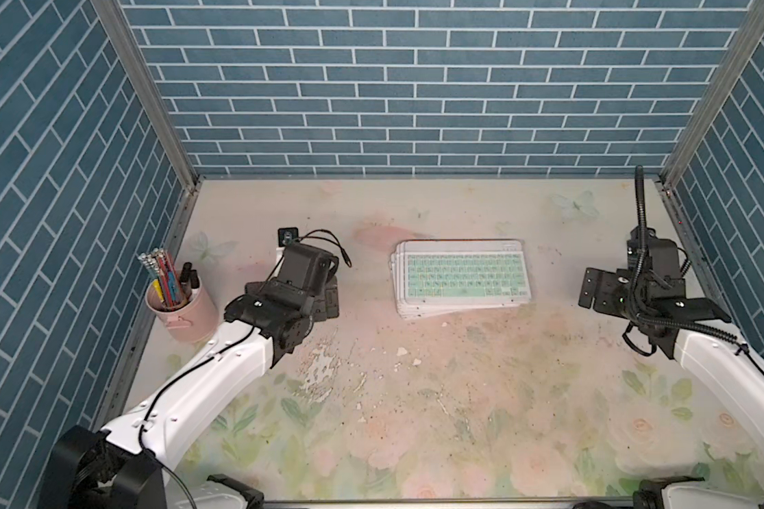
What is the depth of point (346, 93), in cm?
108.6
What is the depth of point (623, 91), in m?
1.09
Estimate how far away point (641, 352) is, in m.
0.70
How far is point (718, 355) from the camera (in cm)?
54.5
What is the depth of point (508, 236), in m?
1.13
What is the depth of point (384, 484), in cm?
80.3
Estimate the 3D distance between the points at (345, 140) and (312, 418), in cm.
62.2
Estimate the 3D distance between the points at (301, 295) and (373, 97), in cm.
58.2
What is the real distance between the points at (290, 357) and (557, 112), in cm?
76.8
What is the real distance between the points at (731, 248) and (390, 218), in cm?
72.7
